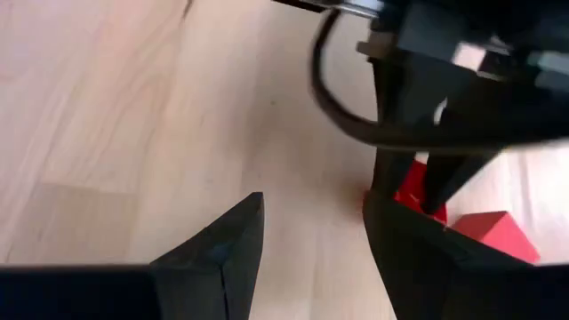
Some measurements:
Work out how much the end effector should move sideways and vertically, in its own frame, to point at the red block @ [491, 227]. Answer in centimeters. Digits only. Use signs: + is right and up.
10.4, -3.5
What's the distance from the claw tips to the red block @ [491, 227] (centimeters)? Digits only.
11.7
